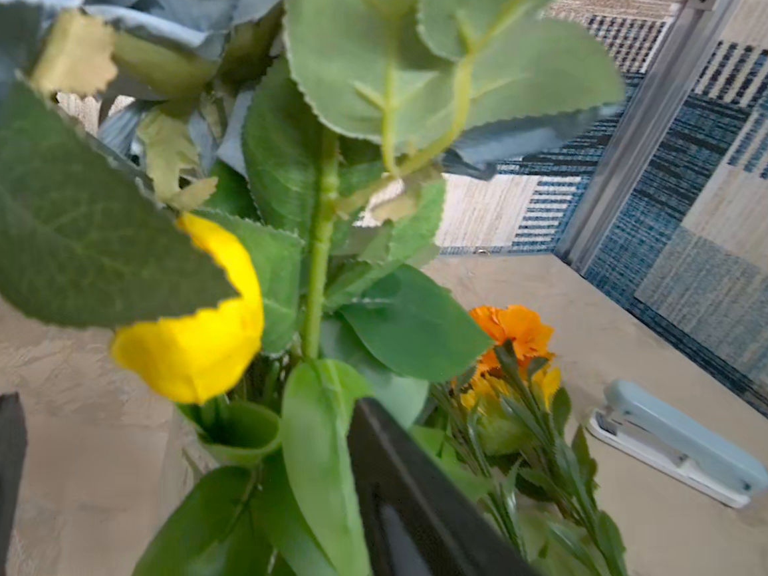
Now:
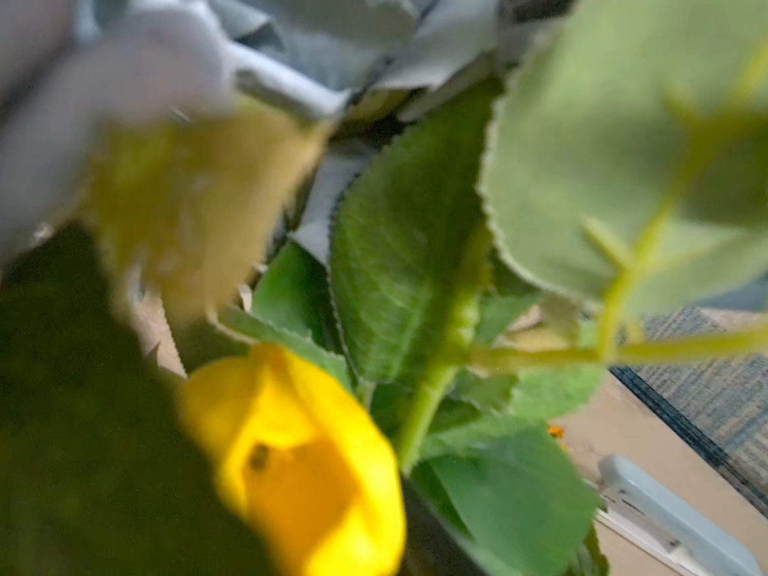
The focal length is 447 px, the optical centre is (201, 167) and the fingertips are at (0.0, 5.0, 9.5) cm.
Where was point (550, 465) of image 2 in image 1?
[449, 315]
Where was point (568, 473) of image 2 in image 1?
[464, 321]
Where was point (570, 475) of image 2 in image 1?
[466, 323]
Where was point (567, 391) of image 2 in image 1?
[422, 233]
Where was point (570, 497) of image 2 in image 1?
[464, 337]
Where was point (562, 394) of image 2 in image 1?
[419, 235]
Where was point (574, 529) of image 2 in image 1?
[466, 356]
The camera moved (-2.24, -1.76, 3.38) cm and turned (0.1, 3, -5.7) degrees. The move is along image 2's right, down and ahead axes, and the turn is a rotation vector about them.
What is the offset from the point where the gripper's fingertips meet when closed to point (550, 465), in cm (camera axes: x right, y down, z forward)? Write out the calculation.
Same point in image 1: (449, 315)
Lens distortion: small
Without the rotation = (449, 315) rotated by (-0.1, -3, 5.7) degrees = (404, 334)
Disparity in x = 404 - 550 = -146 px
Pixels from centre = 404 - 201 = 203 px
Depth = (focal length * move right - pixels from centre * move ahead) / disparity = (447 * (-2.24) - 203 * 3.38) / (-146) = (-1001.28 - 686.14) / (-146) = -1687.42 / (-146) = 11.6 cm
Right of the camera: about 9.1 cm
Down from the camera: about 7.3 cm
From the fingertips = (right, down, depth) - fingertips = (9.1, 7.3, 11.6) - (0.0, 5.0, 9.5) = (9.1, 2.3, 2.1) cm
If I closed now, would that point be between the fingertips? no
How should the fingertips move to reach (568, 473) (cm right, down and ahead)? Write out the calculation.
Same point in image 1: (464, 321)
Lens distortion: small
Without the rotation = (464, 321) rotated by (-0.1, -3, 5.7) degrees = (418, 341)
Disparity in x = 418 - 568 = -150 px
Pixels from centre = 418 - 201 = 217 px
Depth = (focal length * move right - pixels from centre * move ahead) / disparity = (447 * (-2.24) - 217 * 3.38) / (-150) = (-1001.28 - 733.46) / (-150) = -1734.74 / (-150) = 11.6 cm
Right of the camera: about 9.6 cm
Down from the camera: about 7.5 cm
From the fingertips = (right, down, depth) - fingertips = (9.6, 7.5, 11.6) - (0.0, 5.0, 9.5) = (9.6, 2.5, 2.1) cm
If I closed now, would that point be between the fingertips? no
